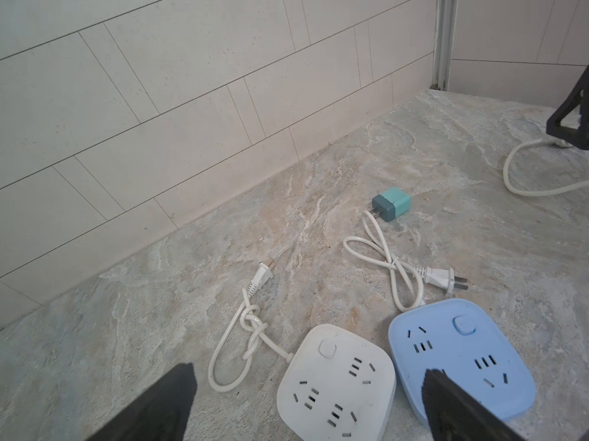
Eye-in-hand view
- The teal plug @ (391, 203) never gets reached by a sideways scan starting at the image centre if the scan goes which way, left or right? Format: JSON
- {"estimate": "left"}
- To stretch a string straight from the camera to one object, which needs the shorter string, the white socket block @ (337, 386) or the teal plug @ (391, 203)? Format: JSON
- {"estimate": "the white socket block"}
